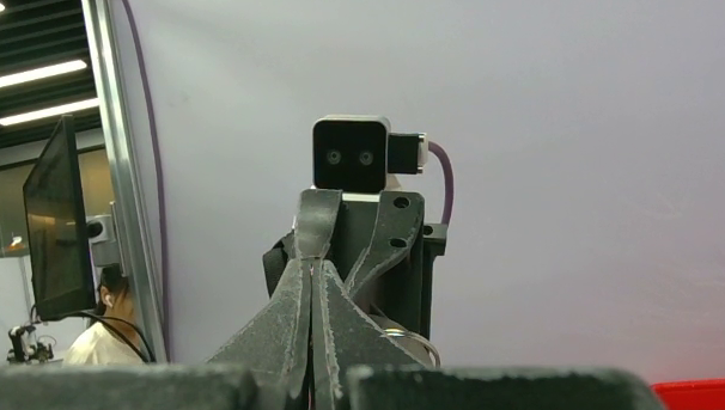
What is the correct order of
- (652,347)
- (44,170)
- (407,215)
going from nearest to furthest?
(407,215) < (44,170) < (652,347)

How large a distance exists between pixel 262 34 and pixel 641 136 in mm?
508

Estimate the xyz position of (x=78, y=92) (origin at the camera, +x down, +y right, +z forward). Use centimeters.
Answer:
(-87.6, -220.9, 382.4)

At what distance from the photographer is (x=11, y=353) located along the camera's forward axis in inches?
130.20

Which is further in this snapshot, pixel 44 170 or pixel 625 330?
pixel 625 330

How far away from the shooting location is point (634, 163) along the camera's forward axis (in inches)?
26.70

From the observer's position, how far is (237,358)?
0.262ft

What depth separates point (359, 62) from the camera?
68.9 cm

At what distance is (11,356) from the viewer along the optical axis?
129.81 inches

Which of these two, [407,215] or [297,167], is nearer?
[407,215]

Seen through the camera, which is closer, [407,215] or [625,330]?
[407,215]

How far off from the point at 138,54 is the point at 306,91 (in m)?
0.246

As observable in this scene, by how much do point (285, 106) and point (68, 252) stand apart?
322mm

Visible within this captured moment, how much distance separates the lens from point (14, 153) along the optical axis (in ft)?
13.597

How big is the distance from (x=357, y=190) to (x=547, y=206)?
45.4 cm

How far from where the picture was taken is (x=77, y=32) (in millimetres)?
3038

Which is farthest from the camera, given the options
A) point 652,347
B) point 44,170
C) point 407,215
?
point 652,347

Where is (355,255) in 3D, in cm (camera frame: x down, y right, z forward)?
(2.4, -0.4, 24.8)

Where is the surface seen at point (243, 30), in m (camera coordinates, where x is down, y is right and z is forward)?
(-0.238, -0.163, 0.694)

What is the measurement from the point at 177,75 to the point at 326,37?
21.0cm

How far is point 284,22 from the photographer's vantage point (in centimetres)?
69.3

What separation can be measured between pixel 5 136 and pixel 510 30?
15.760ft

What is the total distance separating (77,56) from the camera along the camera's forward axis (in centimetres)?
332.2
